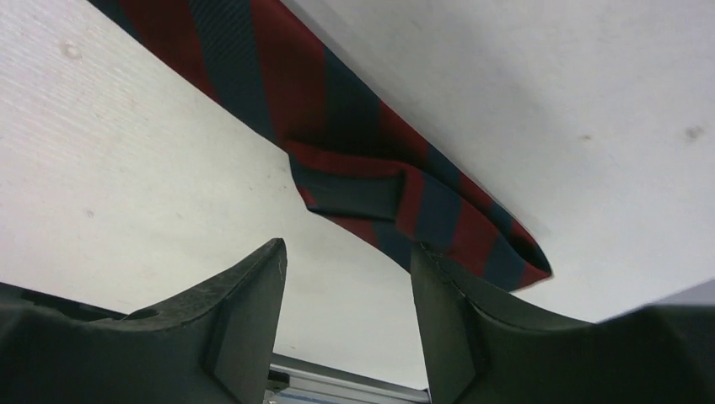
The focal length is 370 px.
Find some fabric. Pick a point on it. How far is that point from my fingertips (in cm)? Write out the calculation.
Where the fingertips would meet: at (347, 246), depth: about 14.9 cm
Fabric: at (379, 181), depth: about 15.4 cm
Forward = object depth - fingertip depth = 15.4 - 14.9 = 0.5 cm
Right of the fingertips: about 1.3 cm
Down from the fingertips: about -2.7 cm
Straight-line distance = sqrt(forward^2 + right^2 + down^2) = sqrt(0.5^2 + 1.3^2 + (-2.7)^2) = 3.0 cm
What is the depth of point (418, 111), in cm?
15.2
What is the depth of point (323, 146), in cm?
15.1
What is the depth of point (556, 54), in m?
0.138
